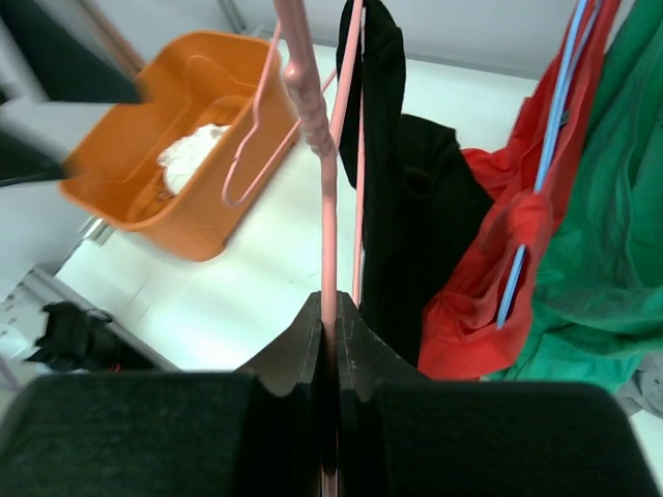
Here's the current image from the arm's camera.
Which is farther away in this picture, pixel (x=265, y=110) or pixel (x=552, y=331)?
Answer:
pixel (x=265, y=110)
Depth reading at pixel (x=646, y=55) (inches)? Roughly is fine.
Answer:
12 inches
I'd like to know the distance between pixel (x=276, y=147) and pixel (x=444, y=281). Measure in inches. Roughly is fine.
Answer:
15 inches
